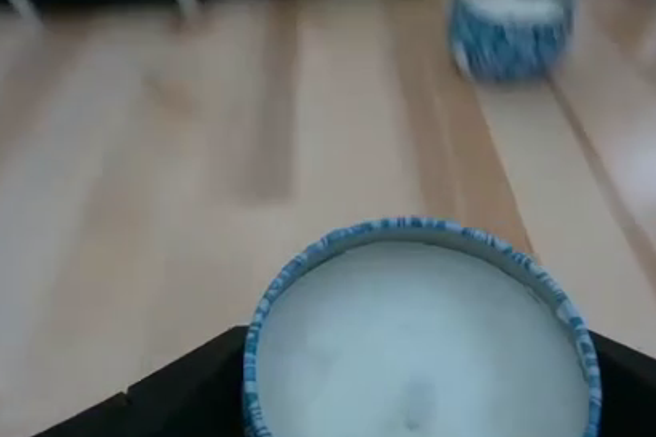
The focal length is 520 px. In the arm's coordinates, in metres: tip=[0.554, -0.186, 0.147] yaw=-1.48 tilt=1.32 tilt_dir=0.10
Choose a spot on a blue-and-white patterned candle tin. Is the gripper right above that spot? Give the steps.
Blue-and-white patterned candle tin: at (418, 378)
Where the gripper would land: (410, 354)
Gap right in the picture: about 0.000 m
Gap up in the picture: about -0.015 m
Picture right, in the arm's axes = (cos(yaw), sin(yaw)) = (cos(-1.48), sin(-1.48)) = (0.091, -0.996)
Picture up, in the arm's axes = (-sin(yaw), cos(yaw)) = (0.996, 0.091)
Move = gap right * picture right + gap up * picture up = 0.000 * (0.091, -0.996) + (-0.015) * (0.996, 0.091) = (-0.015, -0.001) m
Target = tip + move = (0.554, -0.186) + (-0.015, -0.001) = (0.539, -0.187) m
Length of the move = sqrt((-0.015)^2 + (-0.001)^2) = 0.015 m
Lined up (within 0.02 m)? 0.015 < 0.02, so yes
